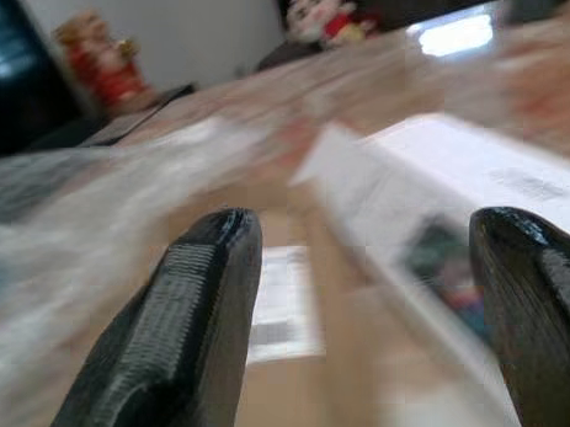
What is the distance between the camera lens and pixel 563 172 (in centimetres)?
23.3

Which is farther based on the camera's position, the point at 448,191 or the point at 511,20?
the point at 511,20

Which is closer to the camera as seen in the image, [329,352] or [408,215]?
[329,352]

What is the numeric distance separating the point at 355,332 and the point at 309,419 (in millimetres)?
49

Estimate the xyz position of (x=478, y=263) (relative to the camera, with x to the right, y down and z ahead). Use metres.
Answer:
(0.040, 0.010, 0.101)

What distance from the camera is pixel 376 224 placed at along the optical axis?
11.77 inches

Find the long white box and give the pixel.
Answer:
(522, 199)

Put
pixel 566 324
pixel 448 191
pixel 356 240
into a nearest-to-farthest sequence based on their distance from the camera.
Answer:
1. pixel 566 324
2. pixel 448 191
3. pixel 356 240

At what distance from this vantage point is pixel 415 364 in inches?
8.47

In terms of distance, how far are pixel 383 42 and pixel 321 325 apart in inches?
26.82

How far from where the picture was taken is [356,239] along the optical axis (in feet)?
1.018

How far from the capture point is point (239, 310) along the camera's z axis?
0.084m

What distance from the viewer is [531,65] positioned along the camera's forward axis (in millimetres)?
481

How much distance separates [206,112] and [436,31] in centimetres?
39.1

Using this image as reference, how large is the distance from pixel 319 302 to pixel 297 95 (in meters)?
0.500

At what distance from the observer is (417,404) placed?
0.197 metres

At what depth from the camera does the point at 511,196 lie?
9.06 inches

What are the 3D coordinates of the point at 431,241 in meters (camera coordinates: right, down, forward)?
(0.075, 0.014, 0.252)
